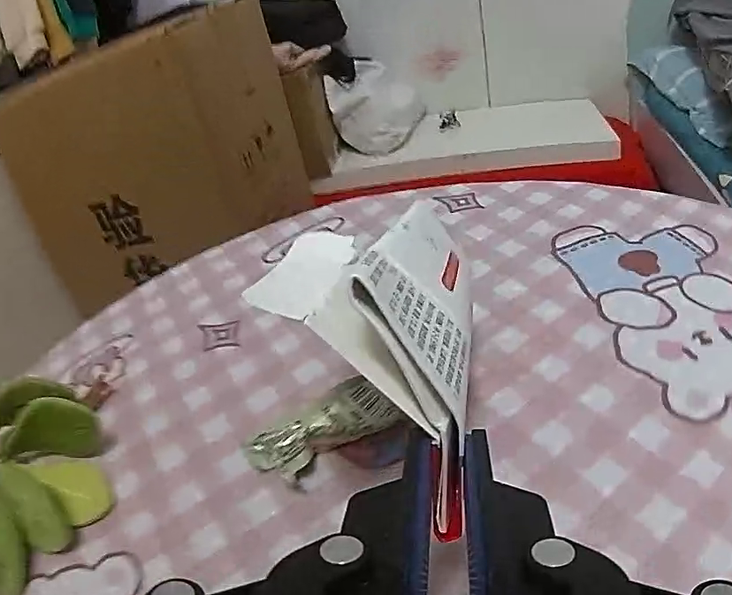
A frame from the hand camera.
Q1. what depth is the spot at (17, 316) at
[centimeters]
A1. 86.9

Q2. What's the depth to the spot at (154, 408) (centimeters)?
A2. 24.2

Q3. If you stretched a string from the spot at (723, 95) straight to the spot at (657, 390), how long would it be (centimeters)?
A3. 95.6

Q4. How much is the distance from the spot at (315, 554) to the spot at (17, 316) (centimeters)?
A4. 102.2

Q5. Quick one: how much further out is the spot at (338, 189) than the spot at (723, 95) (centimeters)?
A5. 37.7

